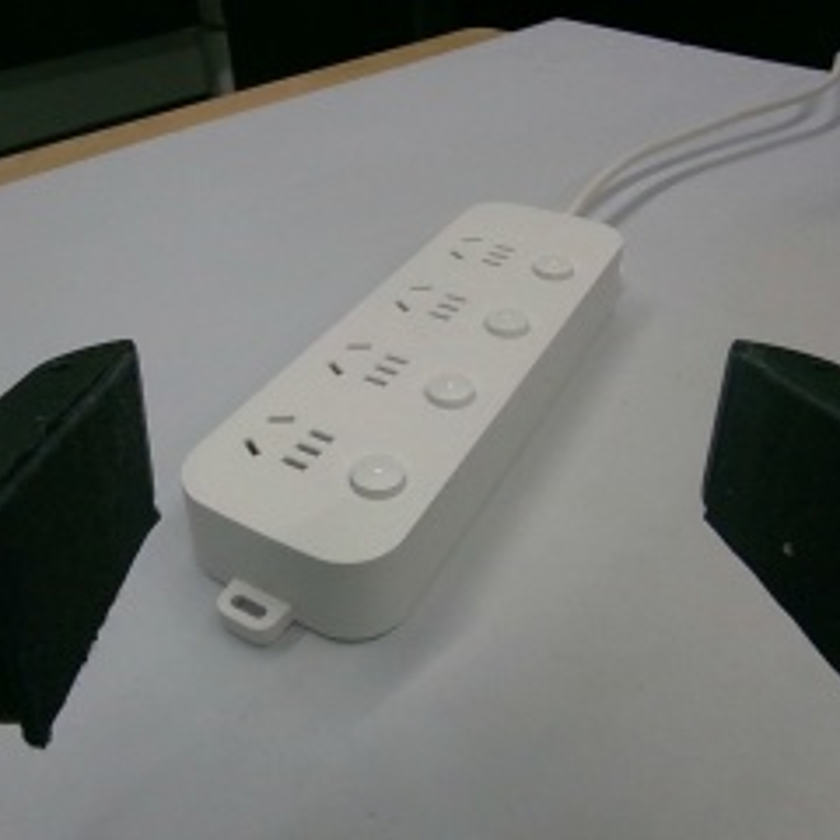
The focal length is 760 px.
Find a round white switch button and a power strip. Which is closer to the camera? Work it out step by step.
Round white switch button: pixel (509, 323), depth ≈ 25.6 cm
Power strip: pixel (337, 481), depth ≈ 20.3 cm
Comparison: 20.3 < 25.6
Closer to the camera: power strip
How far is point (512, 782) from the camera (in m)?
0.169
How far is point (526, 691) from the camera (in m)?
0.187
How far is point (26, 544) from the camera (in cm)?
7.6
